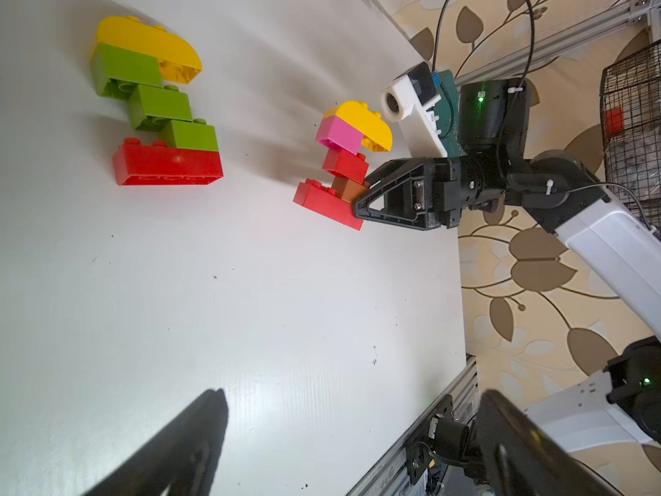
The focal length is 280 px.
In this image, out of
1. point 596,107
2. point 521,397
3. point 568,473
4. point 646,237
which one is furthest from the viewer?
point 521,397

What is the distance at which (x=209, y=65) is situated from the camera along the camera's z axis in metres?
0.27

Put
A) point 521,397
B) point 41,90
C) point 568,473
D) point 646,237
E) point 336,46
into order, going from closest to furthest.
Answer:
point 568,473 < point 41,90 < point 646,237 < point 336,46 < point 521,397

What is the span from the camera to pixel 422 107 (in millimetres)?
283

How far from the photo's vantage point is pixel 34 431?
178mm

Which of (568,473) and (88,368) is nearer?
(568,473)

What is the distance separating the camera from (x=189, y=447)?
7.9cm

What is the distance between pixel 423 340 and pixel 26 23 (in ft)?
1.95

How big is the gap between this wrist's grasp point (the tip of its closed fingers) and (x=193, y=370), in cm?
19.4

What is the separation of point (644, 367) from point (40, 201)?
1.800 feet

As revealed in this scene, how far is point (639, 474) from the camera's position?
0.54m

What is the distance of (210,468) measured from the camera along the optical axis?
0.293ft

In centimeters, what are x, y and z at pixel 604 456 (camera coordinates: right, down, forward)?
(61.9, 44.2, 57.4)

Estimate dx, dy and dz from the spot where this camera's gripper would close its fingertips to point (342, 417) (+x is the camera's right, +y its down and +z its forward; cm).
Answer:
(0.9, 15.7, 26.6)

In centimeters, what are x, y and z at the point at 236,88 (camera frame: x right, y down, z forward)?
(-9.2, -14.9, 28.3)

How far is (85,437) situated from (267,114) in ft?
0.95

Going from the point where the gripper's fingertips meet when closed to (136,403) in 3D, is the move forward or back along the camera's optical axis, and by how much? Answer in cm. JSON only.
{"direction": "forward", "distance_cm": 11.8}

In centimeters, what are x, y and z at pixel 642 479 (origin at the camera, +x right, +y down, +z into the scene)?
(66.2, 45.9, 53.2)

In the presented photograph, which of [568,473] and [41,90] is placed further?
[41,90]

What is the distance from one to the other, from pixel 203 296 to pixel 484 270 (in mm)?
738

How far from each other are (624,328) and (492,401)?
0.76 metres

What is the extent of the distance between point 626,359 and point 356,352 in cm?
32.4

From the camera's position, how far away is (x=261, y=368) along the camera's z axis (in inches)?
11.17

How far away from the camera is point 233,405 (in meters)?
0.26

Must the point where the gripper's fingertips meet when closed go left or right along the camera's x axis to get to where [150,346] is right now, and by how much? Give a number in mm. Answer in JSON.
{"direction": "left", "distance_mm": 143}

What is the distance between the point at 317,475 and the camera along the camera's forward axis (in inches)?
12.82

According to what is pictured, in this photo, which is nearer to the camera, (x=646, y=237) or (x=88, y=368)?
(x=88, y=368)
